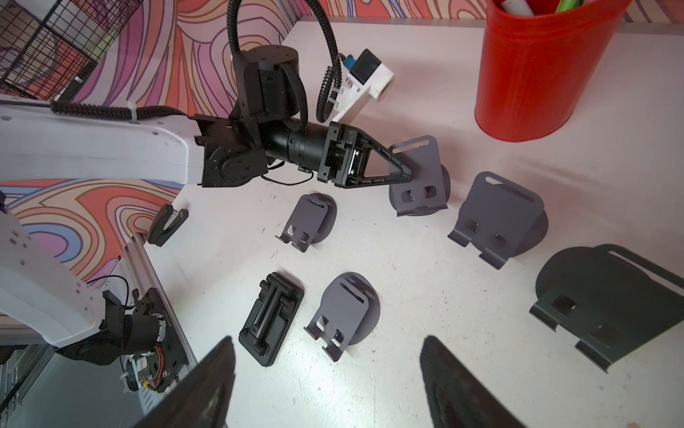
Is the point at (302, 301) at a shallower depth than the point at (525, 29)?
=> No.
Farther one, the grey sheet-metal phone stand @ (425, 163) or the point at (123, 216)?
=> The point at (123, 216).
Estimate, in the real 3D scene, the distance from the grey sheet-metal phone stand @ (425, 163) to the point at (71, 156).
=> Around 35.6 cm.
